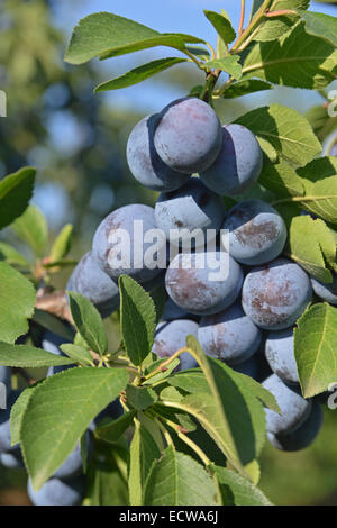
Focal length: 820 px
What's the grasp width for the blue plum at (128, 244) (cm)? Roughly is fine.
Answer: Something like 4 centimeters.
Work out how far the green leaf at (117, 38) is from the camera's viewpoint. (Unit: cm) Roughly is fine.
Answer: It's 37 centimeters away.
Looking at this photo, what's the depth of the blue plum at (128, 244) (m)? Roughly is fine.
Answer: 0.42 meters from the camera.
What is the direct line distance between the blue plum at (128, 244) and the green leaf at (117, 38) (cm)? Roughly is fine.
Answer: About 10 centimeters apart.
